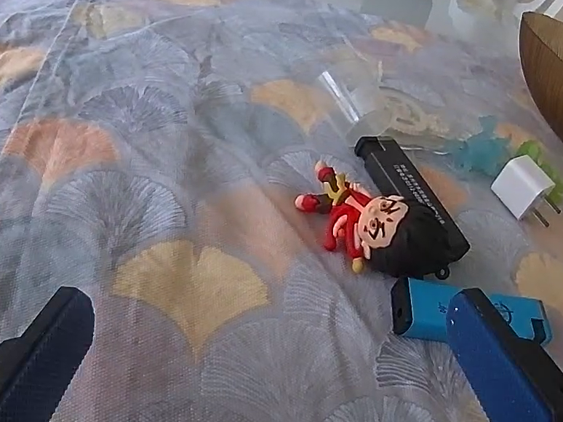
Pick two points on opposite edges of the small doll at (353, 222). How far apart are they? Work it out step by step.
Actual size: about 7.3 cm
Endpoints: (296, 199), (449, 262)
Size in the image = sqrt((449 - 296)^2 + (262 - 199)^2) = 165 px
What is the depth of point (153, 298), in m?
0.150
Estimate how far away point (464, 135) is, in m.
0.293
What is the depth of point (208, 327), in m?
0.148
